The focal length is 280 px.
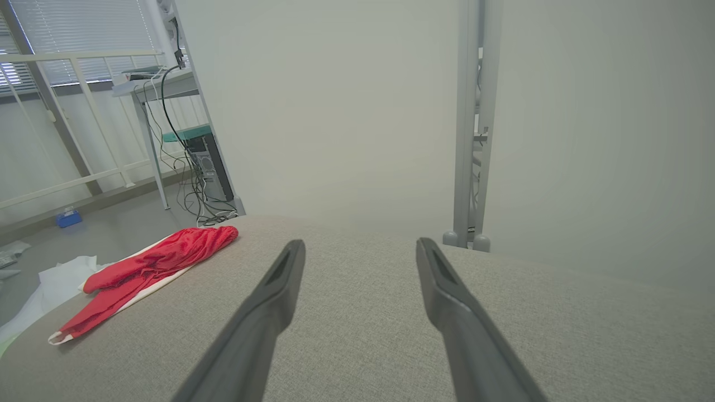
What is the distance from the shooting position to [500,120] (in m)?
0.56

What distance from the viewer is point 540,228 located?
1.980ft

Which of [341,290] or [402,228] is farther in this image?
[402,228]

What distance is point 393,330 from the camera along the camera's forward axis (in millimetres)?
286

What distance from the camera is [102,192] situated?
2.25 meters

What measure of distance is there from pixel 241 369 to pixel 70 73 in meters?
3.03

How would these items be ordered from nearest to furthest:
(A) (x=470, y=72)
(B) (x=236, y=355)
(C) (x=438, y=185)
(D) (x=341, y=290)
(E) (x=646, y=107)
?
1. (B) (x=236, y=355)
2. (D) (x=341, y=290)
3. (E) (x=646, y=107)
4. (A) (x=470, y=72)
5. (C) (x=438, y=185)

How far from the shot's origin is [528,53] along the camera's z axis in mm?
485

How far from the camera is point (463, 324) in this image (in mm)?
71

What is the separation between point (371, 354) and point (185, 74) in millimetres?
1295

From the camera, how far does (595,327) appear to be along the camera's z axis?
26.5 cm

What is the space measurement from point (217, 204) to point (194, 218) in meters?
0.20

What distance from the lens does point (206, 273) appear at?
437 mm

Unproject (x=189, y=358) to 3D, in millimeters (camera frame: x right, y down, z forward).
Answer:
(-181, 145, 292)

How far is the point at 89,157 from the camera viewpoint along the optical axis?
212.2cm

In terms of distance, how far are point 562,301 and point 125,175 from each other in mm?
3074

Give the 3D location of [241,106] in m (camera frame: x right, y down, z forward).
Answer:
(-0.406, -0.411, 0.962)

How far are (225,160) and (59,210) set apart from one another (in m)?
1.82

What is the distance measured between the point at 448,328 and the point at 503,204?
2.090 ft

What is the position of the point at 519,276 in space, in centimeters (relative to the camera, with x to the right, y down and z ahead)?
(20.9, 6.8, 35.2)

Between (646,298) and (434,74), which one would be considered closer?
(646,298)

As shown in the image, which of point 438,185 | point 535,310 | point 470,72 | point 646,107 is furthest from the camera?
point 438,185

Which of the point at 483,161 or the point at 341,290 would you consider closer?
the point at 341,290
